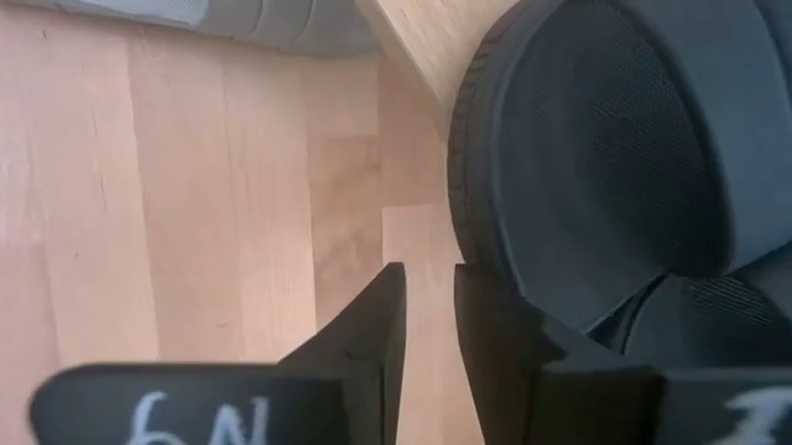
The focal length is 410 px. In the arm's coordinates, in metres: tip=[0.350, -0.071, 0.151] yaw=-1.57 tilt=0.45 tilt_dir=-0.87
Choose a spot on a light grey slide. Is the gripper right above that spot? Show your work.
Light grey slide: pixel (303, 26)
Where the gripper would land: (323, 231)
Error right in the picture ≈ -0.017 m
Error up in the picture ≈ 0.111 m
Picture right, in the arm's axes = (cos(yaw), sin(yaw)) = (cos(-1.57), sin(-1.57)) = (0.001, -1.000)
Picture up, in the arm's axes = (-sin(yaw), cos(yaw)) = (1.000, 0.001)
Move = error right × picture right + error up × picture up = -0.017 × (0.001, -1.000) + 0.111 × (1.000, 0.001) = (0.111, 0.017) m
New position = tip + move = (0.350, -0.071) + (0.111, 0.017) = (0.461, -0.054) m
Length of the move = √(0.111² + 0.017²) = 0.112 m
Lined up (within 0.02 m)? 0.112 ≥ 0.02, so no
